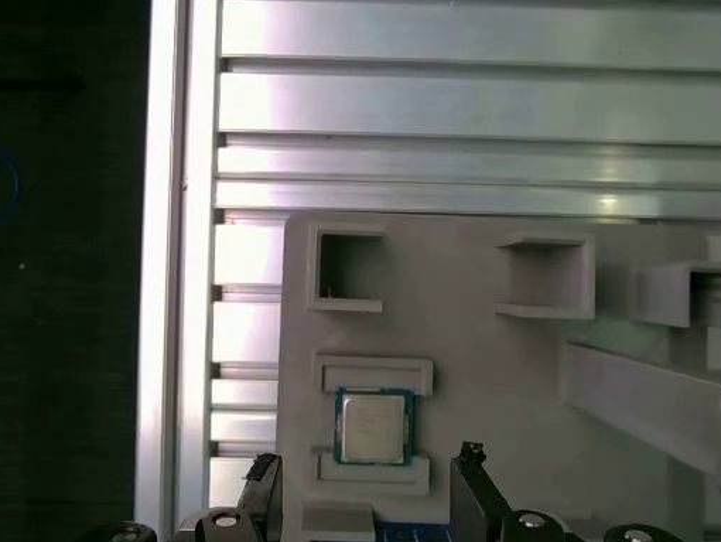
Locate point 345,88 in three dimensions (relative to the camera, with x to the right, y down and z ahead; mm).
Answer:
(-8, -96, 291)

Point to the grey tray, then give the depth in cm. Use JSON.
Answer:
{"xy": [477, 361], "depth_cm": 28.7}

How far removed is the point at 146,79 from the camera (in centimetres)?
112.4

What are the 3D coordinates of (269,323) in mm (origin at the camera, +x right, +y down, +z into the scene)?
(-47, 27, 289)

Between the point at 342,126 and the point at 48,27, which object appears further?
the point at 48,27

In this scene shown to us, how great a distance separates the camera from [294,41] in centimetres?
29.0

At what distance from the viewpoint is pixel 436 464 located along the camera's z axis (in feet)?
0.936

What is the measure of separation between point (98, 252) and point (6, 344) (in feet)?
0.873

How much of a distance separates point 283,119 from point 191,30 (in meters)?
0.069

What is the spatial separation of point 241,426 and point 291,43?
0.202 meters

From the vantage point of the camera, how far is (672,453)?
0.657 ft

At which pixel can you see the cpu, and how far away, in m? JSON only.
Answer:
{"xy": [373, 428], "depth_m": 0.270}

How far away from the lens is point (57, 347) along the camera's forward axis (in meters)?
1.112

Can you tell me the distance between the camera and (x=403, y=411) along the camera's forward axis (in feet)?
0.895

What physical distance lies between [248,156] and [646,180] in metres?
0.210

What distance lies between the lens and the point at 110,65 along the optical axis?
112.1 centimetres

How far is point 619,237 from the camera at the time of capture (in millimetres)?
293

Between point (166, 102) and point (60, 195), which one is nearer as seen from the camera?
point (166, 102)
